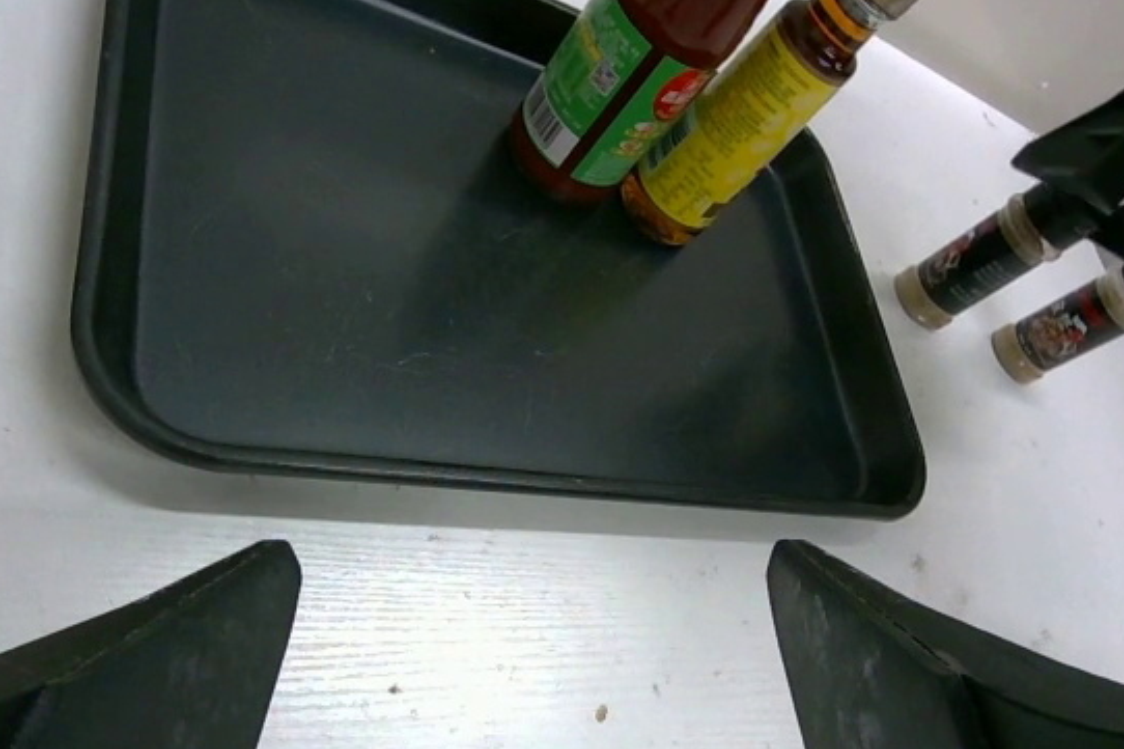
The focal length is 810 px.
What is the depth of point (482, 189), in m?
0.326
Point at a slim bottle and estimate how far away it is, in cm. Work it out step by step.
Location: (660, 23)
Opposite edges: (578, 17), (694, 94)
Size in the image = sqrt((694 - 578)^2 + (94 - 17)^2) = 139 px
True size ≈ 5.1 cm
Depth = focal length * true size / size in the image = 810 * 5.1 / 139 = 29.7 cm
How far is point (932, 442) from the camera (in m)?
0.431
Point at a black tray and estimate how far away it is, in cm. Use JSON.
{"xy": [328, 287], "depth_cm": 27.0}
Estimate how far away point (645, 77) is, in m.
0.288
